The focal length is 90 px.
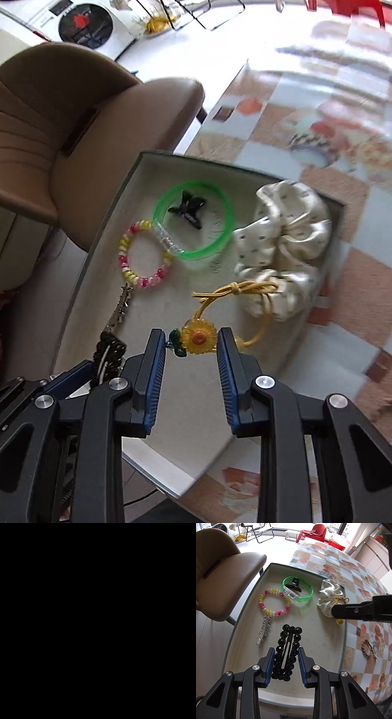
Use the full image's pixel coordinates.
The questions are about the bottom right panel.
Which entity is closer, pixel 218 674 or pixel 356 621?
pixel 356 621

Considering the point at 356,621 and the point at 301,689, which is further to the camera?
the point at 356,621

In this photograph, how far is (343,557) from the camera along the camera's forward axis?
356mm

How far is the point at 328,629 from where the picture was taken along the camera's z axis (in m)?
0.20

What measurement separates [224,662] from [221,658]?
74.7 cm

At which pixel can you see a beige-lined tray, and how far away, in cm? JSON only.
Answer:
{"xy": [315, 643], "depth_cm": 18.6}

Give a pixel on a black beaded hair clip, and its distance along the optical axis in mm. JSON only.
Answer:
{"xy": [289, 637], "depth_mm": 123}

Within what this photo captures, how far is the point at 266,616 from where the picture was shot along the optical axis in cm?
18.3

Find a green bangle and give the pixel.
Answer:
(297,590)

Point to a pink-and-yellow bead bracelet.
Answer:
(274, 604)

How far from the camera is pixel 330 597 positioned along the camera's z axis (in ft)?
0.61

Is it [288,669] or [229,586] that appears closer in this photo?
[288,669]

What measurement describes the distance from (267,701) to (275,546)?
179.1 cm

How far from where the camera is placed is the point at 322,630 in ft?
0.65

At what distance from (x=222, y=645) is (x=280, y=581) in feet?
2.59

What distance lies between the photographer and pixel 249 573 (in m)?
0.39

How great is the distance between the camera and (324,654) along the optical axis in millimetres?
183

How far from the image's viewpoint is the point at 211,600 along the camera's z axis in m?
0.30

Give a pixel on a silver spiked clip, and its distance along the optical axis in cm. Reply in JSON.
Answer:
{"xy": [264, 629], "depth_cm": 17.1}

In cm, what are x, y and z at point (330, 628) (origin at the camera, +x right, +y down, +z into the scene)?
(8.5, 1.7, 20.5)

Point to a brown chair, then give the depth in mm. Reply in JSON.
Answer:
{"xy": [214, 572], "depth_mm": 350}

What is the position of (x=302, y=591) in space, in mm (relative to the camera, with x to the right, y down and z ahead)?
(21, -75, 224)

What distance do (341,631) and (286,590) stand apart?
0.529 feet
